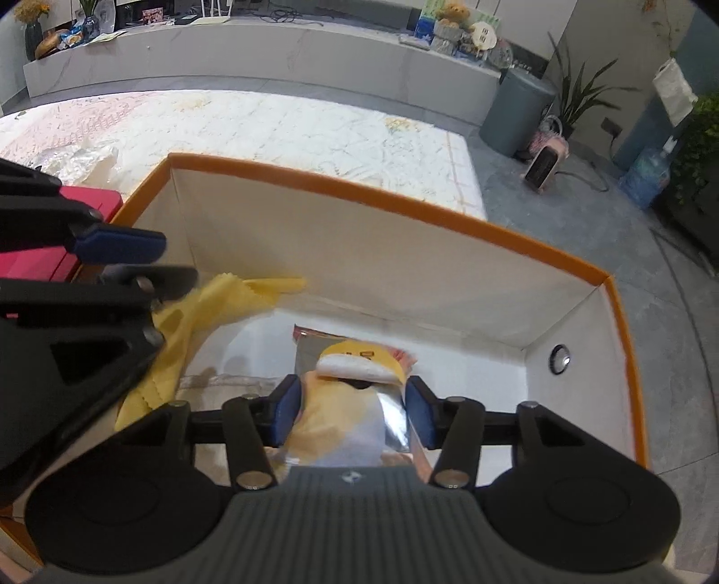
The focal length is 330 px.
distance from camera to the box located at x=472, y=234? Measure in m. 0.172 metres
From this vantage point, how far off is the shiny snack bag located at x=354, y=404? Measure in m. 0.121 metres
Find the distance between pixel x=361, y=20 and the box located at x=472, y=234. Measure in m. 1.762 metres
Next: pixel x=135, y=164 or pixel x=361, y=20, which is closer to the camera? Pixel x=135, y=164
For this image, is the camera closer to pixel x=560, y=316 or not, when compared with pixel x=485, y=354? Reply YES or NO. YES
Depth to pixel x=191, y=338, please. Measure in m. 0.214 metres
